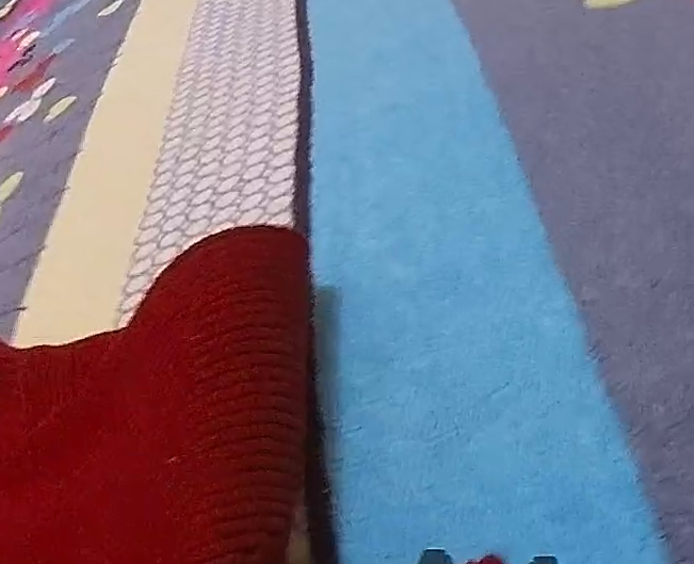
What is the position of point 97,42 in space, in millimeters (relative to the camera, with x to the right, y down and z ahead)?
(-278, -264, 822)

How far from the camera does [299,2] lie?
0.62 metres

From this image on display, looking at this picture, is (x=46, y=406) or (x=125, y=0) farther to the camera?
(x=125, y=0)

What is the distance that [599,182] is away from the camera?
0.32m

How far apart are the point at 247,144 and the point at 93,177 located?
0.15m

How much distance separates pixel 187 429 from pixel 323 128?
0.763ft

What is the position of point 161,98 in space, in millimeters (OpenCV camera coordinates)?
(-147, -144, 604)

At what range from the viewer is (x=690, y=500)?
0.21 metres

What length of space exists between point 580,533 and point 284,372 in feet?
0.37

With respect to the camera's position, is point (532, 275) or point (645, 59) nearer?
point (532, 275)

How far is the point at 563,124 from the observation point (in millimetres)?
358

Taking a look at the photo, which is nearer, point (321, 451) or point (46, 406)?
point (321, 451)

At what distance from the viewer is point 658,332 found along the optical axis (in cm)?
25.5

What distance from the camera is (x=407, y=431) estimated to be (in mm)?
274

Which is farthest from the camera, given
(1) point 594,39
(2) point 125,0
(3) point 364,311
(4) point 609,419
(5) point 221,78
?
(2) point 125,0

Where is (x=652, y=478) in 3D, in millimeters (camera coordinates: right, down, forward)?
(90, 58, 220)

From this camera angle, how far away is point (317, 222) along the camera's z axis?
38.5 cm

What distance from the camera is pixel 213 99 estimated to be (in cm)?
55.4

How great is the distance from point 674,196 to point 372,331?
0.13m

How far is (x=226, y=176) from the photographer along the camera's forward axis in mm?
463

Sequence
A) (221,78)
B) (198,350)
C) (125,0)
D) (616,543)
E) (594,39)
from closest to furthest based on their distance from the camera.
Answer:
(616,543)
(198,350)
(594,39)
(221,78)
(125,0)

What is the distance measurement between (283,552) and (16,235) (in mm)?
424

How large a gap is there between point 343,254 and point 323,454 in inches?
4.14
